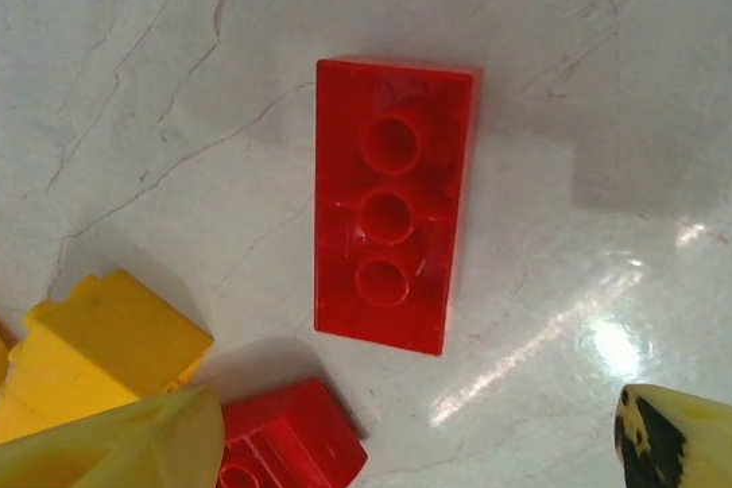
(1) Suppose the image is rotated 180 degrees. Which of the red lego near (392, 120) or the yellow lego near (111, 347) would end up nearer the bottom edge?
Solution: the red lego
(2) To move the yellow lego near (111, 347) farther from the frame's centre, would a left or right pan of the camera help?
Solution: right
(3) Turn the picture a quarter turn clockwise: would the yellow lego near (111, 347) be below or above the red lego near (392, 120)?
Solution: above
